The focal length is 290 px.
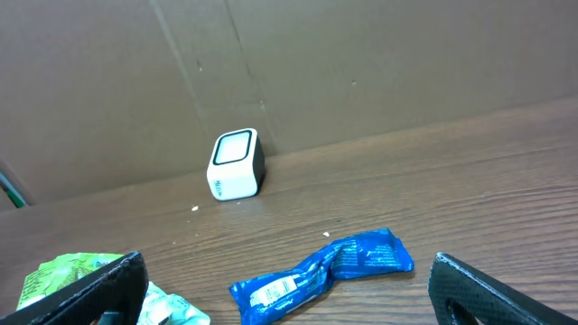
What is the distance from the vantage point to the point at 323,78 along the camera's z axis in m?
0.579

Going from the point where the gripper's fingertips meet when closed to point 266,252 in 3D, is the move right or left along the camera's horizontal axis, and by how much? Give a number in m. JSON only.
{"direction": "left", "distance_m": 0.026}

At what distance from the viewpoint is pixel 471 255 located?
0.960 ft

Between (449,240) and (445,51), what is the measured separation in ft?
1.206

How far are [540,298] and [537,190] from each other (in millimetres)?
162

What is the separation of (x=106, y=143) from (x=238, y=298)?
62.0cm

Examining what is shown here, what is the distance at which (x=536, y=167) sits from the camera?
38.2cm

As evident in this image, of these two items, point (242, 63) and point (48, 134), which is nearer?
point (242, 63)

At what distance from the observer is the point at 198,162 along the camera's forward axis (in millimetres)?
716

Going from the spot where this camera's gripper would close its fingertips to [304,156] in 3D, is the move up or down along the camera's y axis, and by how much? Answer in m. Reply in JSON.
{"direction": "up", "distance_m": 0.045}

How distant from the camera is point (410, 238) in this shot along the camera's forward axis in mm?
336

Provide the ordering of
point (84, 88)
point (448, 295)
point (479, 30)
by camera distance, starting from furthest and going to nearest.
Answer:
point (84, 88)
point (479, 30)
point (448, 295)

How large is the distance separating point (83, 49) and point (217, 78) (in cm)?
29.8

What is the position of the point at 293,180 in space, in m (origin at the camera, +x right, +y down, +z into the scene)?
(0.012, 0.035, 0.543)

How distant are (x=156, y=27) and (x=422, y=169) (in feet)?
1.834

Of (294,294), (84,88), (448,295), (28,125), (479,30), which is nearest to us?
(448,295)

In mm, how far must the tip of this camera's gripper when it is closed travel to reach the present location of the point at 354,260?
227

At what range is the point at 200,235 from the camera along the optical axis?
18.33 inches

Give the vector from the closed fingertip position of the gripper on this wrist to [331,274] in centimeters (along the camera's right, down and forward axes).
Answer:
(4.8, 8.4, 21.1)

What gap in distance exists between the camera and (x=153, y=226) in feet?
1.751

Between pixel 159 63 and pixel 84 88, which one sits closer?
pixel 159 63

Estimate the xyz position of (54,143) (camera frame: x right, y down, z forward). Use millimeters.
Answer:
(-604, -45, 756)

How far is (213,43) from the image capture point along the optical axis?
0.577 m

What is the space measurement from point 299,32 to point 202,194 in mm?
367

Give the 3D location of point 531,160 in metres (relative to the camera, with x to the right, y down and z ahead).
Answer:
(0.336, -0.001, 0.397)

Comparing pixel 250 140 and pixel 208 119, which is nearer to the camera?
pixel 250 140

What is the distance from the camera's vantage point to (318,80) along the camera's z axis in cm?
58.3
